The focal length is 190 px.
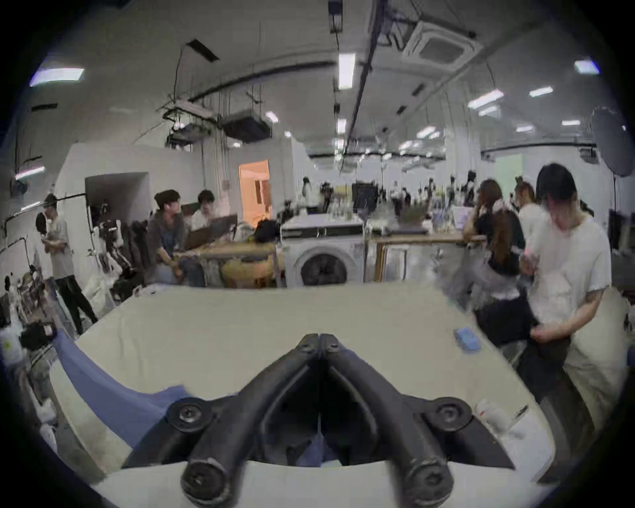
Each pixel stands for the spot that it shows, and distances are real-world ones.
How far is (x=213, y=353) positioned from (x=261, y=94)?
25.860ft

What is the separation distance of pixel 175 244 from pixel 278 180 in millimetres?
4820

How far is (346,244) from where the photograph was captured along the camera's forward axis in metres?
1.288

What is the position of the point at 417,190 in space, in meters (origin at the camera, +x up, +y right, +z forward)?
(2.730, 4.256, 6.987)

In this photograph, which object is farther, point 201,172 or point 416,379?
point 201,172

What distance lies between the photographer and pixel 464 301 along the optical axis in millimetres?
1239

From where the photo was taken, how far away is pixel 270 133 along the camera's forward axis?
5348 millimetres

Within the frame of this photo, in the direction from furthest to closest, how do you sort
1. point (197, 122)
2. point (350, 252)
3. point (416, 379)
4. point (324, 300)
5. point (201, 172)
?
point (201, 172), point (197, 122), point (350, 252), point (324, 300), point (416, 379)

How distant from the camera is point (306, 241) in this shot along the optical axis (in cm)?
130.1

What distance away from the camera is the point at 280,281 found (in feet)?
5.165

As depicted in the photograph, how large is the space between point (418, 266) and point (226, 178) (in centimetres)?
616.7

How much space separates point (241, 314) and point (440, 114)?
7.715 metres

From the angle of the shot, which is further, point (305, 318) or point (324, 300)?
point (324, 300)

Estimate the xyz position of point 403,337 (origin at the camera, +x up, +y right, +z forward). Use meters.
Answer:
(-0.299, 0.311, 0.591)

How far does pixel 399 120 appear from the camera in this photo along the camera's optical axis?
6.559 metres

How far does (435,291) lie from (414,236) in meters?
0.511

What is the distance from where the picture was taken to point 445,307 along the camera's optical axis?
70.6 cm

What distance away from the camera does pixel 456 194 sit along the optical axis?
369.3cm

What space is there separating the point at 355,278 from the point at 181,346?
1174 mm

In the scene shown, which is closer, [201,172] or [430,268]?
[430,268]

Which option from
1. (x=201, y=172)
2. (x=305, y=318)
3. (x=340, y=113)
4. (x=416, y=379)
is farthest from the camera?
(x=340, y=113)

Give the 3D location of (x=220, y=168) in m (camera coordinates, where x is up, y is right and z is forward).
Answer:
(2.791, -3.186, 5.221)

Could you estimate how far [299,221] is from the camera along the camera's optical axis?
148.9cm
